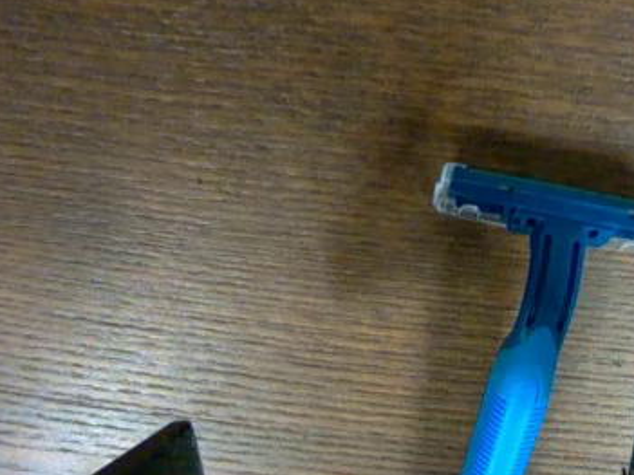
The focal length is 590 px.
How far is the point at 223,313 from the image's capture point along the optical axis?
128 mm

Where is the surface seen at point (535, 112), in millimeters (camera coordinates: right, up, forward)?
(39, 23, 101)

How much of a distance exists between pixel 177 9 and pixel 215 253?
4.6 centimetres

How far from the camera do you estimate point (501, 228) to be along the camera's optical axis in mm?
108

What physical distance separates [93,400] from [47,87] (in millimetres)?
68

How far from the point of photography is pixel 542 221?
0.313 ft

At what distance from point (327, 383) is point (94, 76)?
7.6cm

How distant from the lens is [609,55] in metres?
0.10

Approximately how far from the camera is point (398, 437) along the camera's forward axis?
0.421 feet

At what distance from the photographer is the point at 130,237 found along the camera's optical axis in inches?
5.00

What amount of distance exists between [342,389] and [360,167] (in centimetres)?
4.9

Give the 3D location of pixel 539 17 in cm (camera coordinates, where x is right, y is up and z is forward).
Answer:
(3.8, 3.8, 9.6)

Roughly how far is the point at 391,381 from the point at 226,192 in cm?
5.2

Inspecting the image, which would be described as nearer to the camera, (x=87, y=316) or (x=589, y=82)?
(x=589, y=82)

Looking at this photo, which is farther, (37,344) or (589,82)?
(37,344)

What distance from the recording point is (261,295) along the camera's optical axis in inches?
4.91

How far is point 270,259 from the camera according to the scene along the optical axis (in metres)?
0.12

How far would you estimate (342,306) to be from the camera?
0.399 feet

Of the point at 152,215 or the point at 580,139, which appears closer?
the point at 580,139

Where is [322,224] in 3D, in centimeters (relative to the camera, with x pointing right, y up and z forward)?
(0.2, 0.2, 11.7)
